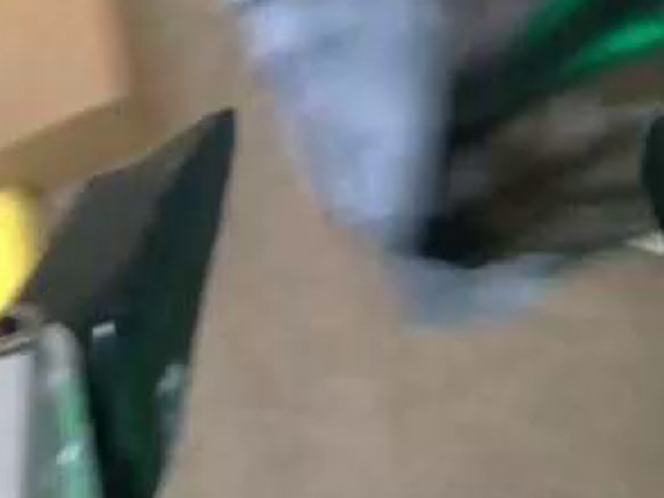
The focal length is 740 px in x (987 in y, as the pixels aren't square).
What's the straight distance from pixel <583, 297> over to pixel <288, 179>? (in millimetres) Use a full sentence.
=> Pixel <583, 297> and pixel <288, 179> sit about 178 mm from each other.
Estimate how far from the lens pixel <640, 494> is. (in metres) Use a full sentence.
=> The distance between the lens and pixel <640, 494> is 0.382 m.
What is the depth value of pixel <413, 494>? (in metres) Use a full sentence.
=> Pixel <413, 494> has a depth from the camera of 0.404 m.
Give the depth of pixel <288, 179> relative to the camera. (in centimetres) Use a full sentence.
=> In this image, the depth of pixel <288, 179> is roughly 44.6 cm.
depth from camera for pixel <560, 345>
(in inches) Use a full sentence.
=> Looking through the camera, pixel <560, 345> is about 15.9 in away.
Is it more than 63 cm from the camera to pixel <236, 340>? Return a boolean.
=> false
